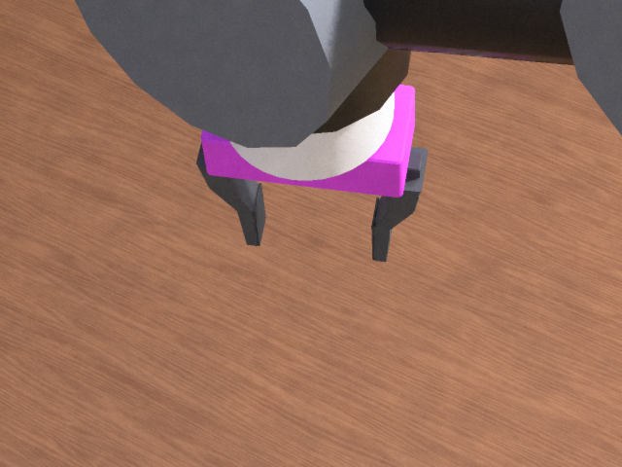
Q: point 307,169 or point 223,357 nearer to camera
Answer in a sentence.
A: Point 307,169 is nearer the lens.
Q: point 400,217 or point 564,148 nearer to camera
Answer in a sentence.
A: Point 400,217 is nearer the lens.
Q: point 437,63 or point 253,394 nearer to camera
Answer in a sentence.
A: Point 253,394 is nearer the lens.
Q: Judging from the image, how far is point 223,357 from point 564,148 in cm? Answer in a sentence.
A: It comes to 55 centimetres.
Q: Estimate the distance that separates point 437,63 and point 39,371. Give it in cm. Tell me briefly.
A: About 73 centimetres apart.
Q: From where this photo was taken, how far away is point 39,371 in cm? Tell me briefly.
A: 220 centimetres, roughly.
Q: how far is point 253,394 from point 307,169 in real life
Give it in cm. Answer in a sentence.
A: My estimate is 150 centimetres.
